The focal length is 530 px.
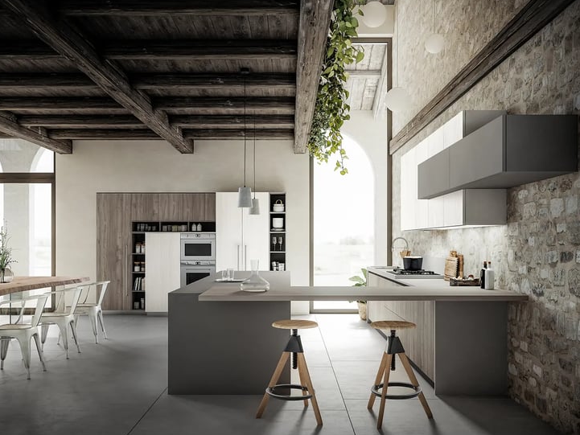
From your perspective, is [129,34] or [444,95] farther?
[444,95]

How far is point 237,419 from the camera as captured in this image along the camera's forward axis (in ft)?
12.3

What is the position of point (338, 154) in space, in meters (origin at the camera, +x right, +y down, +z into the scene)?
(0.85, -1.11, 9.30)

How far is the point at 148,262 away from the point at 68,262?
1554 millimetres

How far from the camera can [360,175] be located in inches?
363

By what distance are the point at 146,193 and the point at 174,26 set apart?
5.07 m

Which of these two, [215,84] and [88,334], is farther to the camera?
[88,334]

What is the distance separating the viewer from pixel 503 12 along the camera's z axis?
4175 millimetres

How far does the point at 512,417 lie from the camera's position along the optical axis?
3.75 m

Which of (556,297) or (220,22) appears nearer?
(556,297)

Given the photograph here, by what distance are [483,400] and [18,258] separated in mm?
7958

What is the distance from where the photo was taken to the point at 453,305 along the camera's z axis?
4.25 metres

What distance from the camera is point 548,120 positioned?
329cm

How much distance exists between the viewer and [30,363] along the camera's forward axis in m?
5.24

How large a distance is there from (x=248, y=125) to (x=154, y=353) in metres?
3.59

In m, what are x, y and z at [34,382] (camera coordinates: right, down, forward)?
(-2.32, 1.50, 4.78)

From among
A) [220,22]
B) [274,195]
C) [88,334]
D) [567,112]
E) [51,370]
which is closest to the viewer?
[567,112]

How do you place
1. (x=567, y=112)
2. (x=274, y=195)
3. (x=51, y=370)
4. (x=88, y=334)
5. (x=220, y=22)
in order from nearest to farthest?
(x=567, y=112) → (x=220, y=22) → (x=51, y=370) → (x=88, y=334) → (x=274, y=195)

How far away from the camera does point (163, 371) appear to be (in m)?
5.10

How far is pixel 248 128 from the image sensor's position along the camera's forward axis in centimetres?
821

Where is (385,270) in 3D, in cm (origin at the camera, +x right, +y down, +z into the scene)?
(132, 73, 727)

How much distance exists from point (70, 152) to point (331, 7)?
22.8 ft

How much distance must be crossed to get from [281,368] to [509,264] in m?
2.01
